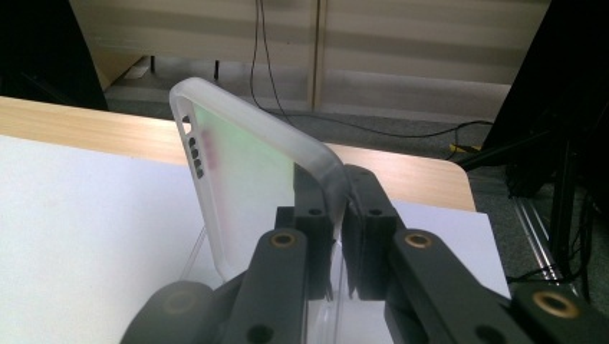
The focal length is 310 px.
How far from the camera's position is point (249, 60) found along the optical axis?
1423 millimetres

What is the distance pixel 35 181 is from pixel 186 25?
121.6 centimetres

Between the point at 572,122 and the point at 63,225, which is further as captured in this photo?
the point at 572,122

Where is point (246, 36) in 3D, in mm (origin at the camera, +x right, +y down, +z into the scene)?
(-249, -584, 1343)

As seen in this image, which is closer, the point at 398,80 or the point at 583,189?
the point at 583,189

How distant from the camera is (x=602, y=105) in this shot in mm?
921

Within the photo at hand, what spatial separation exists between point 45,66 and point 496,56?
1.794 metres

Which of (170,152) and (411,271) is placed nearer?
(411,271)

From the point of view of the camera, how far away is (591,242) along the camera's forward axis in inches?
44.02

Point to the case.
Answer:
(246, 172)

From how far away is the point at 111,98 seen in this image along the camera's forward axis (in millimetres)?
1718

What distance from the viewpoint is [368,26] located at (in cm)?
126.6

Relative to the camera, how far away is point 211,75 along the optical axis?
1.899 meters

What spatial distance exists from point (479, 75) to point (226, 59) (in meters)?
1.122

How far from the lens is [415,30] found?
1.243 meters

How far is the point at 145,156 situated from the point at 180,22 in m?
1.173

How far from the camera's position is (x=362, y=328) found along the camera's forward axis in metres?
0.241

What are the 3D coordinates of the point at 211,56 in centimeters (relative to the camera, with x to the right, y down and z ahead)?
(-42.4, -53.0, 143.1)
